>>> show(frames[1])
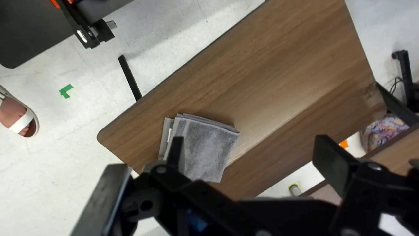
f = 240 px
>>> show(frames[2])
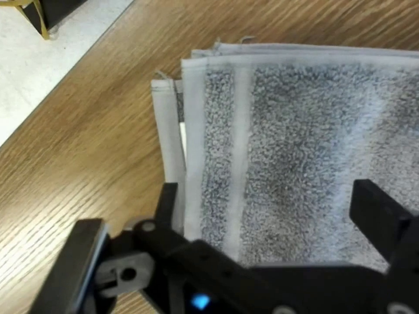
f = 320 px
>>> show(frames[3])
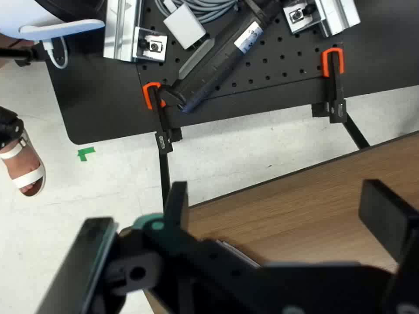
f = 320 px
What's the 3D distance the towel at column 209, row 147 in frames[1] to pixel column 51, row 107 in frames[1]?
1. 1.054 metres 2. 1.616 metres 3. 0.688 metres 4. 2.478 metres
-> 1.
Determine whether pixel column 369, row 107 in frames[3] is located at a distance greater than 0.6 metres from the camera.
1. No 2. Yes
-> 2.
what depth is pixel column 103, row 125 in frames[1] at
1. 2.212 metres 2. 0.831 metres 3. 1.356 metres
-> 3.
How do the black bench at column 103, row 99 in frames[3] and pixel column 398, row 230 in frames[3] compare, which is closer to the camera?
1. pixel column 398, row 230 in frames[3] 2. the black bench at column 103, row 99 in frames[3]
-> 1.
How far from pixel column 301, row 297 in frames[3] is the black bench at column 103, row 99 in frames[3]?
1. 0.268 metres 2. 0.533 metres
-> 2.
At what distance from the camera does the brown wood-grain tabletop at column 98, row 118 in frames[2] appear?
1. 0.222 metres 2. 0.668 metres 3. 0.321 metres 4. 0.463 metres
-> 1.
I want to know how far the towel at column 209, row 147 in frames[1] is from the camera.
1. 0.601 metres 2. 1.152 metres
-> 1.
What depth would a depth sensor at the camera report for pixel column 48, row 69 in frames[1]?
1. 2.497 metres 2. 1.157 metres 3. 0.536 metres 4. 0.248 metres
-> 2.
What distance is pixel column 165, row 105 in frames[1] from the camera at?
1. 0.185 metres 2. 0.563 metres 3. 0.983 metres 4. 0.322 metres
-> 2.
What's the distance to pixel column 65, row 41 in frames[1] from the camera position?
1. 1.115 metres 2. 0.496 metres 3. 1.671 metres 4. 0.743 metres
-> 1.
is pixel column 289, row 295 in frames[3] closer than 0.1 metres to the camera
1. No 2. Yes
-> 2.
